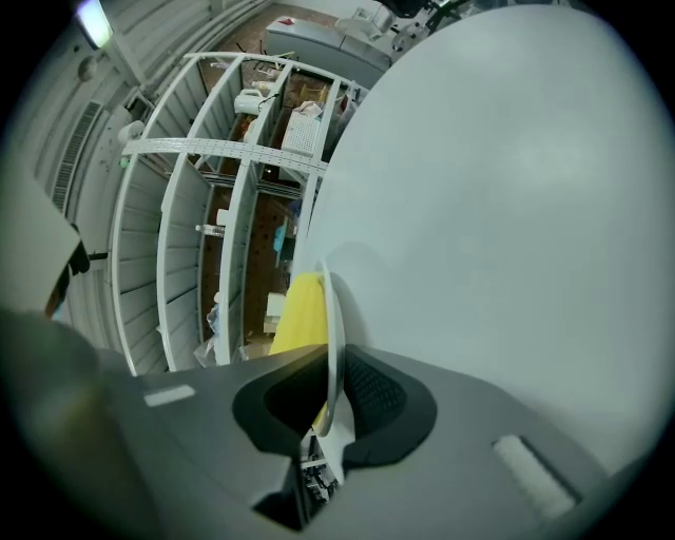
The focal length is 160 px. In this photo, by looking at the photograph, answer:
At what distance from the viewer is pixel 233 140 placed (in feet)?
3.671

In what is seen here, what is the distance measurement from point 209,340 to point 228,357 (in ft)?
0.824

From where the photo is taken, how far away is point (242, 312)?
1.332 meters

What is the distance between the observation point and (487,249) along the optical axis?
0.048 metres

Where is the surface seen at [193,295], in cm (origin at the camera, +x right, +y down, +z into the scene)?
(-125.7, 24.0, 108.1)

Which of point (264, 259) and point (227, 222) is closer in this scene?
point (227, 222)

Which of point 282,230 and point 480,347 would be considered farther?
point 282,230

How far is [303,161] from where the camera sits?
33.71 inches

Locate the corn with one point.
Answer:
[302, 311]

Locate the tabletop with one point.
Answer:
(497, 211)

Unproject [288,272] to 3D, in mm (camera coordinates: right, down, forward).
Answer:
(-357, 32, 1088)

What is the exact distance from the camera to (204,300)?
1.240 metres

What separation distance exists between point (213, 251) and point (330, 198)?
59.76 inches

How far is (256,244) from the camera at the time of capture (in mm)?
1382

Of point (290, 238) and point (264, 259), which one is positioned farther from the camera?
point (264, 259)

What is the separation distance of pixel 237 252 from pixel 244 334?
35.83 inches

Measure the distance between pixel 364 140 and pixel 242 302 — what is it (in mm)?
1561

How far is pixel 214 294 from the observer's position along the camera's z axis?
4.200 ft

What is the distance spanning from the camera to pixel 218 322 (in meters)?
0.811
